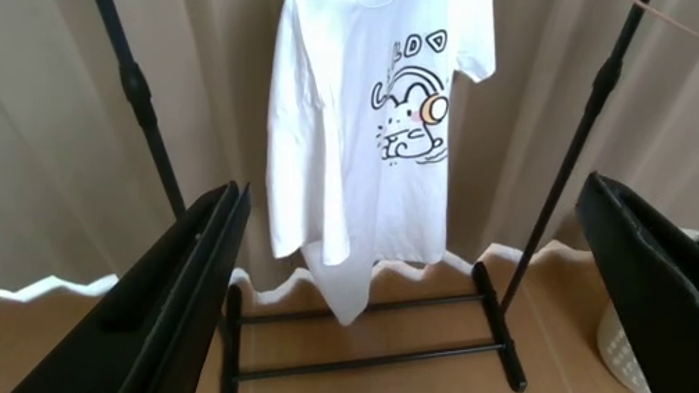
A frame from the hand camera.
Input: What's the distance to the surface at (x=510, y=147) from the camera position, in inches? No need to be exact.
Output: 43 inches.
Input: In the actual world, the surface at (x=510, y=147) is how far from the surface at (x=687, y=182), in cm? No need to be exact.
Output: 64 centimetres.
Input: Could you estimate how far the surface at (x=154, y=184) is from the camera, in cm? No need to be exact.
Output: 108 centimetres.
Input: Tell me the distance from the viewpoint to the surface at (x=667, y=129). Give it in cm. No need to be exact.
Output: 110 centimetres.
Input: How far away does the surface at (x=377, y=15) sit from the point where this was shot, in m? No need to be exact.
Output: 0.57 metres.
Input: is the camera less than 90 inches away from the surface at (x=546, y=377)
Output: Yes.
